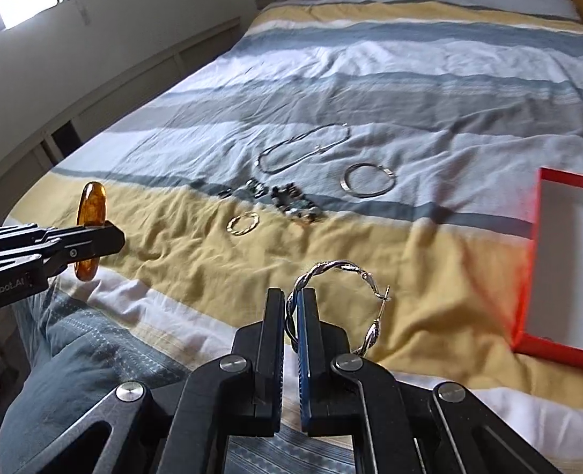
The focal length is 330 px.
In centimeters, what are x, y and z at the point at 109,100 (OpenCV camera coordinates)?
(-93.6, -68.6, 140.5)

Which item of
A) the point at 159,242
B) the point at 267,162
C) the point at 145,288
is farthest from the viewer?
the point at 267,162

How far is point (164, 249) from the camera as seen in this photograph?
1.362 ft

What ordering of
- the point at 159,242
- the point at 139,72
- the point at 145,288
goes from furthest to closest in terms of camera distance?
the point at 139,72 > the point at 159,242 > the point at 145,288

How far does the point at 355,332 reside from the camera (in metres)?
0.271

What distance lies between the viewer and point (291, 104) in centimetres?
64.8

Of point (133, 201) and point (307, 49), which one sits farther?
point (307, 49)

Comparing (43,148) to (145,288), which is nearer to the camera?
(145,288)

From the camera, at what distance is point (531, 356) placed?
0.672ft

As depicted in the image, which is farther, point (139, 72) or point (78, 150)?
point (139, 72)

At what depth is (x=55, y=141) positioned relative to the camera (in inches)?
47.83

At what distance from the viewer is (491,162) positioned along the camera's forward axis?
373 mm

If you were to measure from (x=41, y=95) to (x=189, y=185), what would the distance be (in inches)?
49.23

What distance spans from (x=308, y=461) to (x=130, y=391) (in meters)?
0.186

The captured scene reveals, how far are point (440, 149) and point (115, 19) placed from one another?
1.714 m

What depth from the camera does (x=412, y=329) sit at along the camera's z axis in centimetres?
25.6

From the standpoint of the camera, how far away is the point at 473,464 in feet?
0.151

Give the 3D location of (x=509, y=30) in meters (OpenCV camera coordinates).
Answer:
(0.782, -0.714, 0.810)

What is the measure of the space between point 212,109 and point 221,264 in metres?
0.534

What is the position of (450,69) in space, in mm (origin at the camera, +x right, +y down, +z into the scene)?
(365, -376, 622)

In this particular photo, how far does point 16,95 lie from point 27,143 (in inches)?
9.02

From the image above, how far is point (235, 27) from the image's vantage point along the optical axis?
2026mm

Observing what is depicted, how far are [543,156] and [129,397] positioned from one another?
1.612ft
